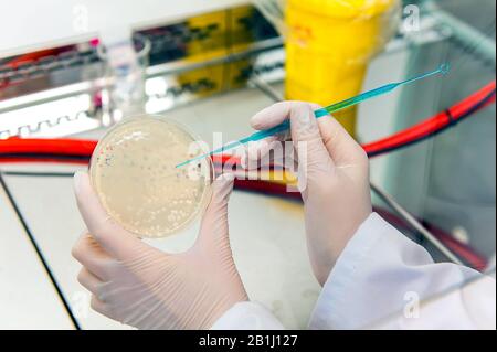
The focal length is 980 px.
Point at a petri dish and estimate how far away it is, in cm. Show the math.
Position in the image: (150, 176)
Edge pixels: (109, 129), (191, 222)
Apparent span = √((191 - 109)² + (222 - 129)²) = 124 px
Real span ≈ 8.3 cm
Depth = focal length · real span / apparent span = 980 · 8.3 / 124 = 65.6 cm
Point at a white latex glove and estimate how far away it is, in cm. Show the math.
Position in the image: (321, 177)
Edge pixels: (293, 102), (344, 247)
Apparent span = √((344 - 293)² + (247 - 102)²) = 154 px
Real span ≈ 10.9 cm
Depth = focal length · real span / apparent span = 980 · 10.9 / 154 = 69.4 cm
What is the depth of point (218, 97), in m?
0.88
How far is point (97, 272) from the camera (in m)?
0.65
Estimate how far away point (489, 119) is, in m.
0.96
